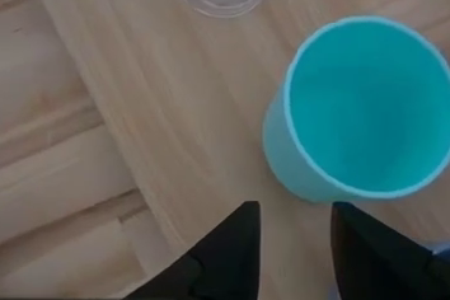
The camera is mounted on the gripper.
Question: Robot self-check: advance 9 centimetres in gripper direction; still short of the cyan mug at x=370, y=112? Answer in JSON.
Answer: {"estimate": true}

Question: Must the jaws be moved left so they line up with the cyan mug at x=370, y=112? Answer in JSON.
Answer: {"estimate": false}

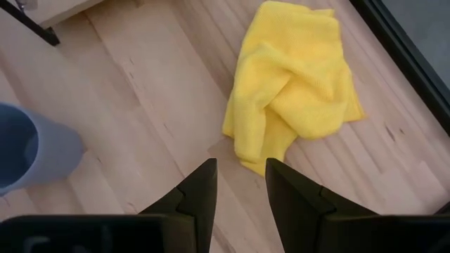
Question: Robot self-check: advance 10 centimetres in gripper direction; still short of the yellow cloth at x=295, y=83? Answer in JSON.
Answer: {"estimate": true}

Question: Must the jaws be moved left so they line up with the yellow cloth at x=295, y=83? Answer in JSON.
Answer: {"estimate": false}

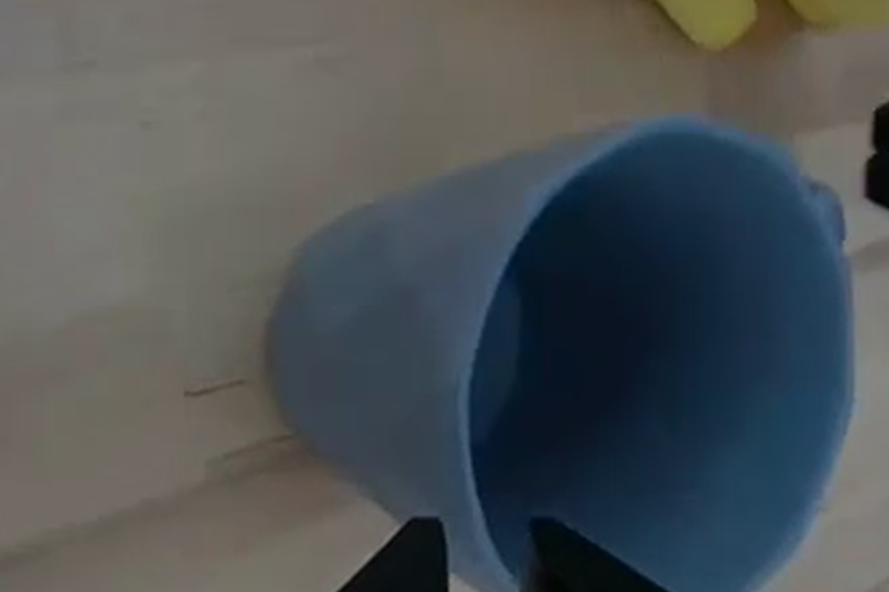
Question: Robot self-check: advance 4.9 centimetres in gripper direction; still short of the blue-grey mug at x=617, y=363? Answer in JSON.
Answer: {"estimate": true}

Question: Must the jaws be moved left so they line up with the blue-grey mug at x=617, y=363? Answer in JSON.
Answer: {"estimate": false}

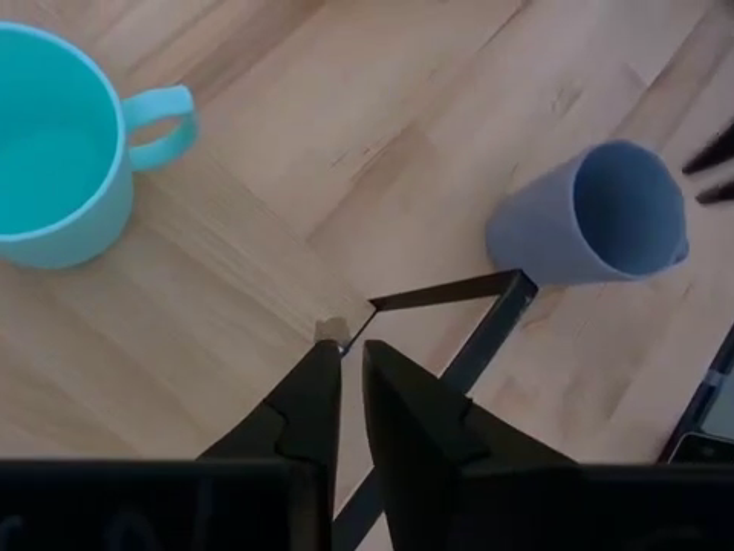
Question: Robot self-check: advance 9 centimetres in gripper direction; still short of the cyan mug at x=5, y=146? Answer in JSON.
Answer: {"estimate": true}

Question: Must the jaws be moved left so they line up with the cyan mug at x=5, y=146? Answer in JSON.
Answer: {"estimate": true}

